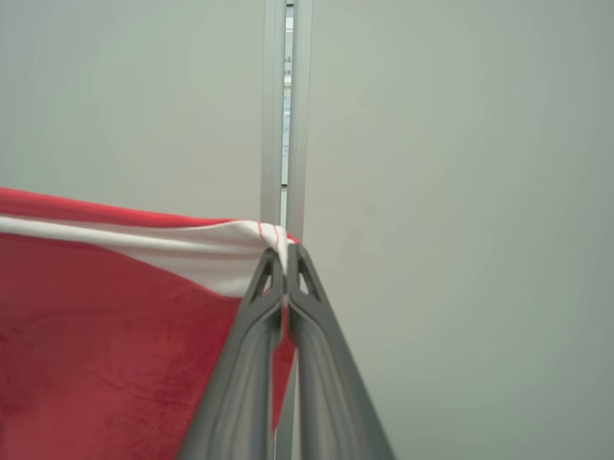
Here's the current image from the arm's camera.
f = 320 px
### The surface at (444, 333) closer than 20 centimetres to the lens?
No

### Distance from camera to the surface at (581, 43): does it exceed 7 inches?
Yes

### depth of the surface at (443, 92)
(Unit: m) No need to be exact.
0.45 metres

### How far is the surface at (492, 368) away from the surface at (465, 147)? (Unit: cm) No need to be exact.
35 centimetres

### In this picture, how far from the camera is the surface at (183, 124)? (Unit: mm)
440 millimetres

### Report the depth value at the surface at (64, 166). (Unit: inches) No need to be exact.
17 inches

